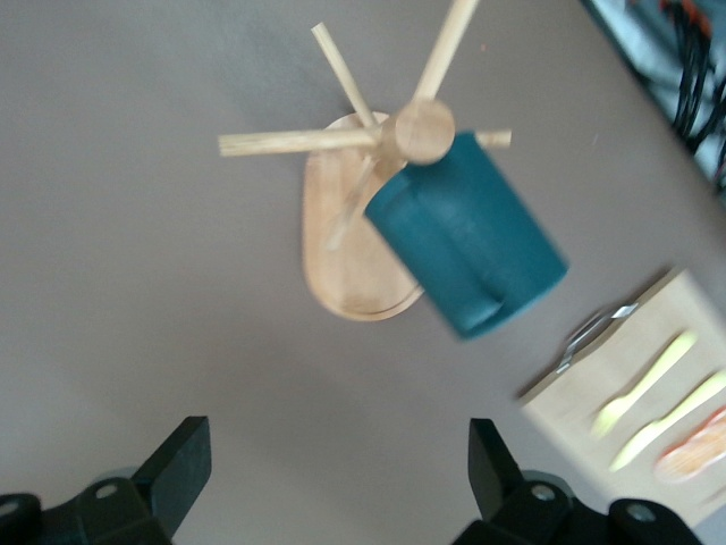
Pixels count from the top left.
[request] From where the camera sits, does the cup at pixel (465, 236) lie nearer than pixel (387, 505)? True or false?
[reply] True.
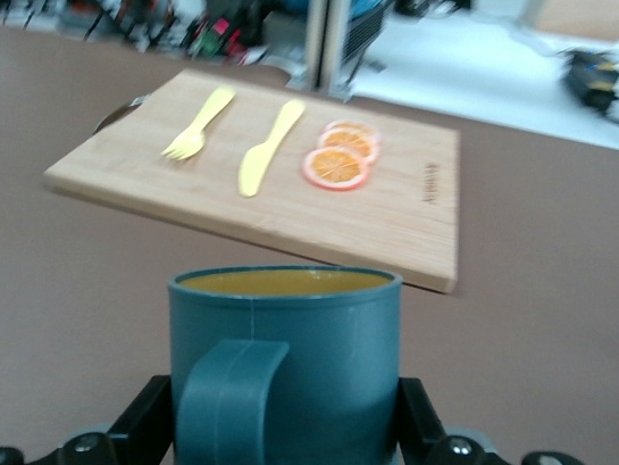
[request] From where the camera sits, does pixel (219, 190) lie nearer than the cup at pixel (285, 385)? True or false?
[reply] False.
